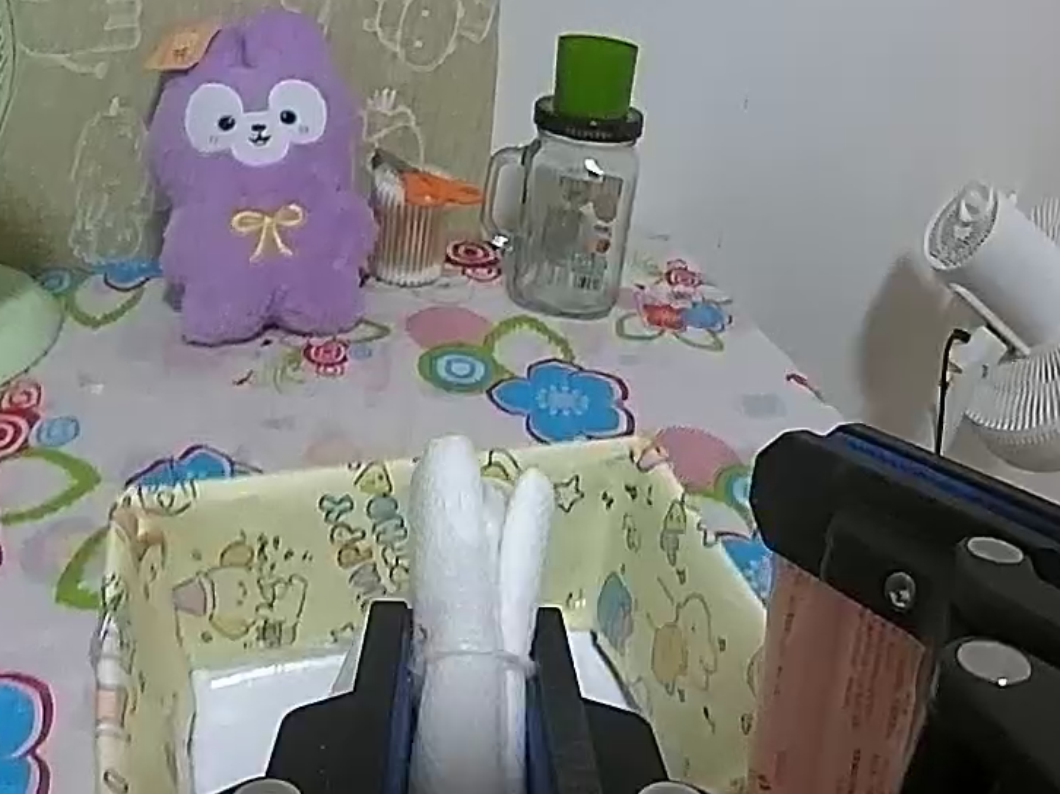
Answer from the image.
Would the purple plush toy go between two walls 30 cm apart? True or false?
true
Need depth of the purple plush toy from the camera.
53.2 cm
From the camera, how far is the yellow cartoon-print fabric box?
30.4 cm
